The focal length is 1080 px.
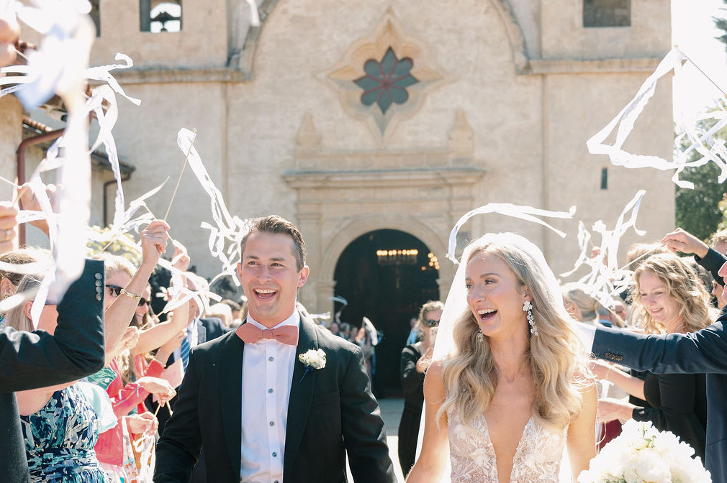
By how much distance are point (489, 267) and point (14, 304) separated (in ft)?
6.94

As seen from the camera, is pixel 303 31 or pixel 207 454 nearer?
pixel 207 454

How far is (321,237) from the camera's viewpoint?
2409cm

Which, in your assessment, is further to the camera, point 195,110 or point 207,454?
point 195,110

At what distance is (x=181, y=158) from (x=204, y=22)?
10.2 feet

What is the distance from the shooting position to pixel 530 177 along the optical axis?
2391 centimetres

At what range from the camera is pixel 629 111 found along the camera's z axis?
419cm

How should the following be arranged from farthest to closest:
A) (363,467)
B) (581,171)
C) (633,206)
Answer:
1. (581,171)
2. (633,206)
3. (363,467)

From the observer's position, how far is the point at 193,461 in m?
4.59

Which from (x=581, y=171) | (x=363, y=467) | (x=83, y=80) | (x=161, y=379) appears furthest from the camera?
(x=581, y=171)

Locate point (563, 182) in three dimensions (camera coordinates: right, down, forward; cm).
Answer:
(440, -129, 2348)

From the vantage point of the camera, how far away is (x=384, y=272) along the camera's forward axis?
26.8 meters

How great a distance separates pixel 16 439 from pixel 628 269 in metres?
4.72

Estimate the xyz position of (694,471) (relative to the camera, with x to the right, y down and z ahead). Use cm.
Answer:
(124, 86, 399)

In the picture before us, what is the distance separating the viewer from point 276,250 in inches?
179

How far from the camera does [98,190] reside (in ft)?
73.3

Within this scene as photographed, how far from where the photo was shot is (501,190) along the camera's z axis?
2404 cm

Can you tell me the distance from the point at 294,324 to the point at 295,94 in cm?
2033

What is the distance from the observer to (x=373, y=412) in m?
4.45

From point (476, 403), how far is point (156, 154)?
20911mm

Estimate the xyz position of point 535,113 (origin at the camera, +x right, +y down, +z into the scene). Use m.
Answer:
(3.84, -2.84, 23.89)

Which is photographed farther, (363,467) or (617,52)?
(617,52)

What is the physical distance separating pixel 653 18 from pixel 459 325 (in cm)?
2062
